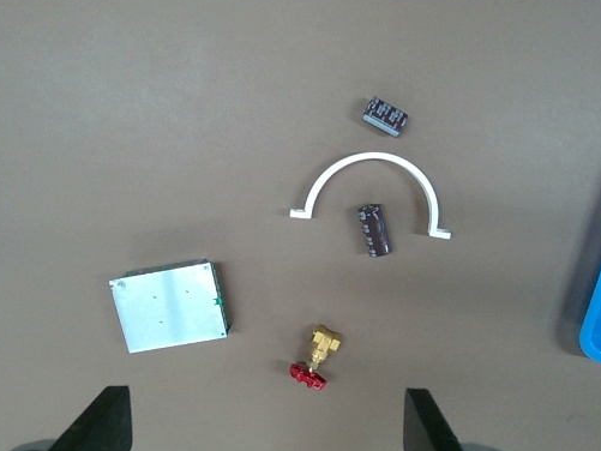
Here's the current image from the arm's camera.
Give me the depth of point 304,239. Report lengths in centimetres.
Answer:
Point 304,239 sits about 59.5 cm away.
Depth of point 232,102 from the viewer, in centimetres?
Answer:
56.9 cm, roughly.
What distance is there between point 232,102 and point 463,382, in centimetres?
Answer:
Looks like 47.6 cm.
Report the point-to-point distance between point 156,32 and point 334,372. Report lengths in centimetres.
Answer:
48.5 cm
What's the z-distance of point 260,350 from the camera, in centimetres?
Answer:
The camera is 62.0 cm from point 260,350.
